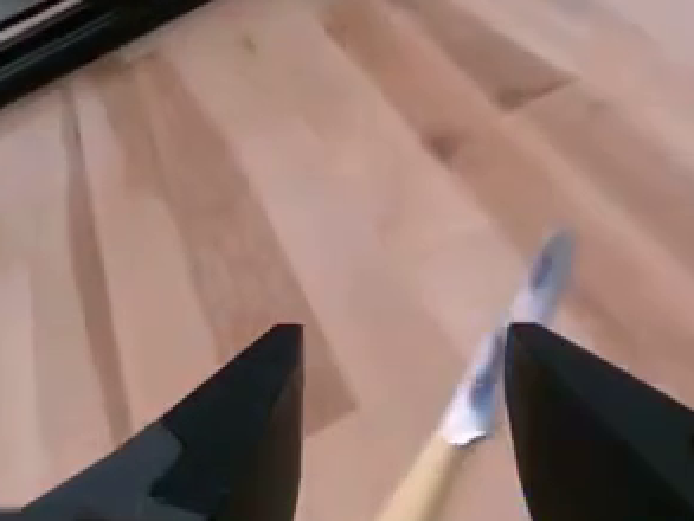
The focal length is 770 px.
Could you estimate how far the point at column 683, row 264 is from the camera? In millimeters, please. 295 mm
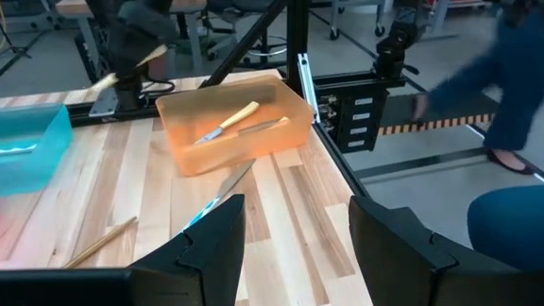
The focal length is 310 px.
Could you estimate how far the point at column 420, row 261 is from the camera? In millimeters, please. 64 mm
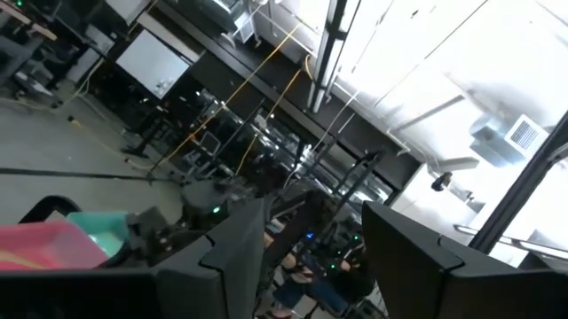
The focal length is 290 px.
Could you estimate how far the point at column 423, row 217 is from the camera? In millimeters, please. 4662 mm
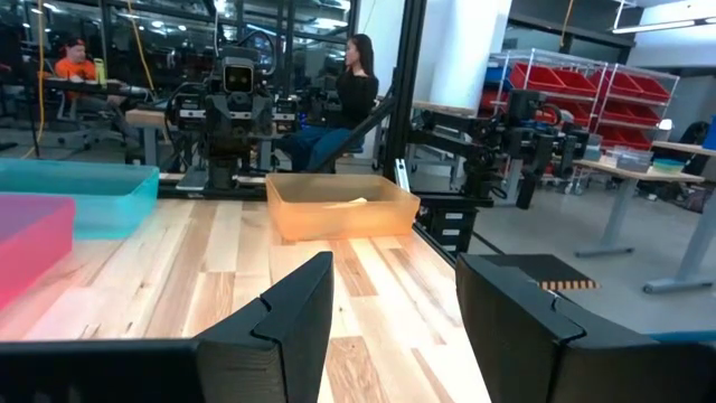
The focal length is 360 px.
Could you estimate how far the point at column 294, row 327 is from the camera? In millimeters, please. 65 mm
